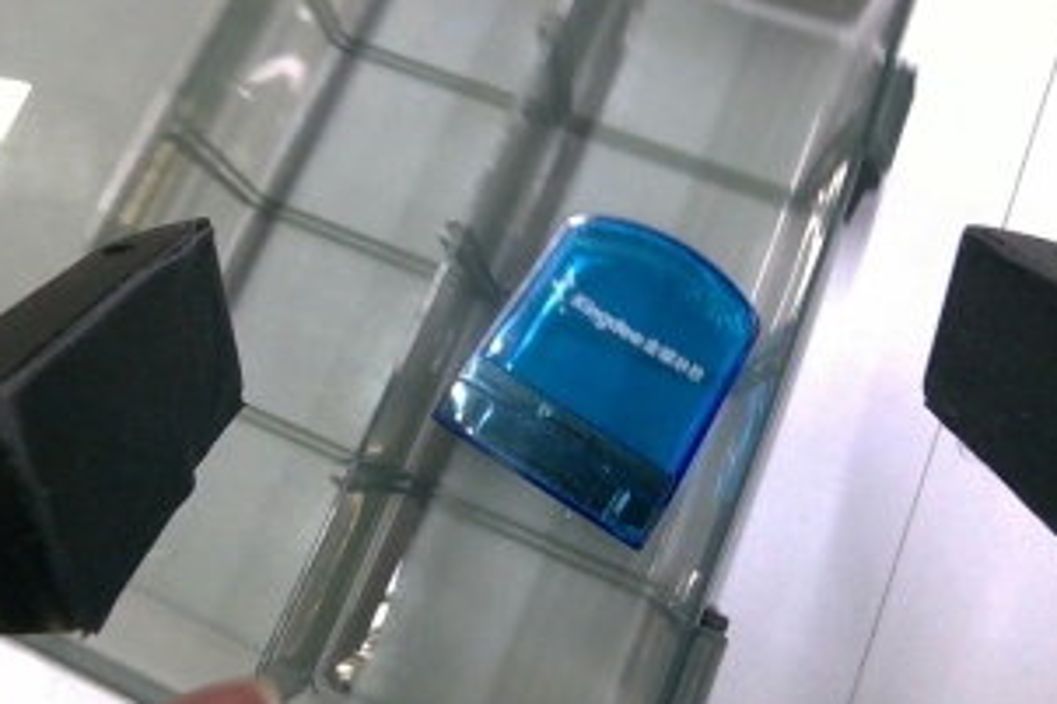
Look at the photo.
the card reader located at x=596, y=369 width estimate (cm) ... 5
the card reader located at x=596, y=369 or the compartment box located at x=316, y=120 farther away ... compartment box
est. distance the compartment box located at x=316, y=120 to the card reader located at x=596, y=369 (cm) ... 10
